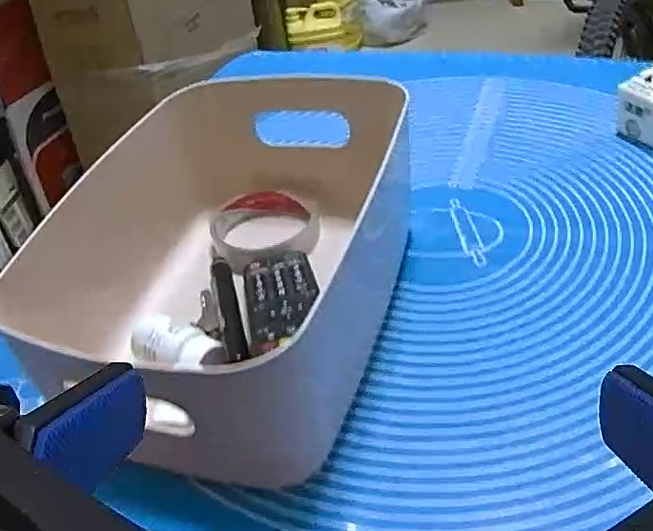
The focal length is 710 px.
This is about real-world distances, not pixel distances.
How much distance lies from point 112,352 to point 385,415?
199 millimetres

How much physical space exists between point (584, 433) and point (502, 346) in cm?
8.5

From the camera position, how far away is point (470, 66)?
0.772 meters

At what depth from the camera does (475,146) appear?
64.0cm

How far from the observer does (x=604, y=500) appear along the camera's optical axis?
13.63 inches

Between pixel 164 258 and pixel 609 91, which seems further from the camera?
pixel 609 91

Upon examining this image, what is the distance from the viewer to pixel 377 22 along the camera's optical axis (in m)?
1.917

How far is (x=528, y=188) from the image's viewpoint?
57.9 centimetres

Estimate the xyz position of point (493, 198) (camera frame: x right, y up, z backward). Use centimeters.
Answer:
(13.7, 5.4, -57.4)

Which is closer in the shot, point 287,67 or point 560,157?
point 560,157

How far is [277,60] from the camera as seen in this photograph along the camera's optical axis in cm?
87.4

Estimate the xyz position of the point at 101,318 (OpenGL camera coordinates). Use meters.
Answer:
(-0.158, -0.039, -0.483)

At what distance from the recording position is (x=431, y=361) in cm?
44.9

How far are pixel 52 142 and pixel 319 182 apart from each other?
96.7cm

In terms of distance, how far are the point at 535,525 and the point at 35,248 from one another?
0.331 metres

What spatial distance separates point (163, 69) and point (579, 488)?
3.490 feet

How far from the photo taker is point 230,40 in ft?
4.560

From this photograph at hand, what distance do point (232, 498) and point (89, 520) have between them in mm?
340

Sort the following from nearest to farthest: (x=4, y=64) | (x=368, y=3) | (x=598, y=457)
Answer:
(x=598, y=457) → (x=4, y=64) → (x=368, y=3)

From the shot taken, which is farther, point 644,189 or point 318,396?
point 644,189

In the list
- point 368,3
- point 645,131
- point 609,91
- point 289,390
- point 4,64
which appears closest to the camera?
point 289,390

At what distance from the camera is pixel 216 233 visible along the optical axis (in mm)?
579

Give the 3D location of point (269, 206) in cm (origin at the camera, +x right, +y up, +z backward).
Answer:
(-4.8, 4.9, -59.4)
